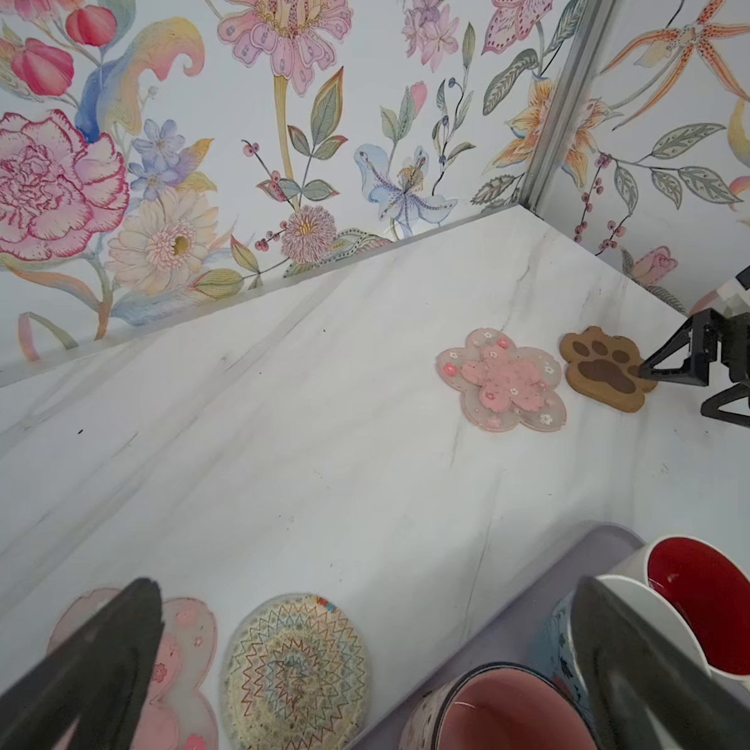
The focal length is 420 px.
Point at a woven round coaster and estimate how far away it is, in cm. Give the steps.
Location: (294, 678)
Edges: (223, 672), (369, 672)
Size in pixels = 369 - 223 = 146 px
Real size: about 10.6 cm
Distance = focal length * real size / size in pixels = 420 * 10.6 / 146 = 30.5 cm
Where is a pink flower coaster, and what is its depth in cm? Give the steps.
Location: (507, 377)
Edges: (445, 380), (560, 379)
Size in pixels = sqrt((560 - 445)^2 + (380 - 379)^2) = 115 px
Real size: about 14.4 cm
Distance = focal length * real size / size in pixels = 420 * 14.4 / 115 = 52.6 cm
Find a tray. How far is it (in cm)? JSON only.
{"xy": [503, 641], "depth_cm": 32.9}
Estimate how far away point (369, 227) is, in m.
0.68
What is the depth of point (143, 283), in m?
0.52
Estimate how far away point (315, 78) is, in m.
0.49
